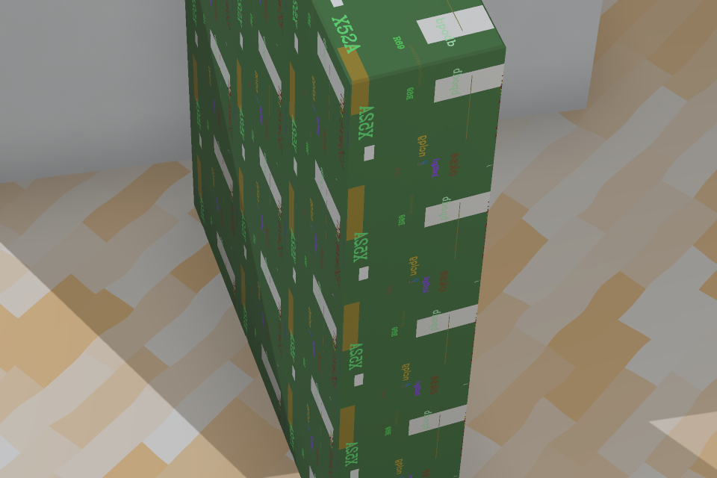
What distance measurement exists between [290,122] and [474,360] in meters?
0.227

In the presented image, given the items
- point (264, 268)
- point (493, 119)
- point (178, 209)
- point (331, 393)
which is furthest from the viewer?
point (178, 209)

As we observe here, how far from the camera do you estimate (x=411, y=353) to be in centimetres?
86.4

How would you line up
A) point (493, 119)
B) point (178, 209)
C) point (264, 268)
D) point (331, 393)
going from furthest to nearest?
point (178, 209) > point (264, 268) > point (331, 393) > point (493, 119)

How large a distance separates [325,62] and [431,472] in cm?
23.1

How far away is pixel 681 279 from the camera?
3.470ft

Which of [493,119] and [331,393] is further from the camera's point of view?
[331,393]

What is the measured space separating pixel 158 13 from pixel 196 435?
0.180 meters

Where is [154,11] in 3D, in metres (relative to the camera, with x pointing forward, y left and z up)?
(1.014, 0.087, 0.097)

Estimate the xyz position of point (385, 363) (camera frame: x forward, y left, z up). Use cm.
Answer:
(86.3, -1.0, -4.5)

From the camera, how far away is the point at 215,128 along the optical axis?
977mm

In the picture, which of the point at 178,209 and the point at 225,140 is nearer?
the point at 225,140

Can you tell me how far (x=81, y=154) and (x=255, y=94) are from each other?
0.214 metres

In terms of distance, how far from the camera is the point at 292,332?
927 mm

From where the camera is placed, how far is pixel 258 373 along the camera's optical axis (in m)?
1.020

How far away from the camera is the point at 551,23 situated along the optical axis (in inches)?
42.03

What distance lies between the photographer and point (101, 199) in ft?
3.534

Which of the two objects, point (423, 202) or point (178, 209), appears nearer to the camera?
point (423, 202)

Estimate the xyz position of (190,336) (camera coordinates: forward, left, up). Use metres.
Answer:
(1.031, 0.073, -0.042)

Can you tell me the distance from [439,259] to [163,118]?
10.88 inches

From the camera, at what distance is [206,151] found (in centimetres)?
101.1

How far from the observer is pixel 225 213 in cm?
100.5

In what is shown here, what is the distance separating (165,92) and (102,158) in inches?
1.97
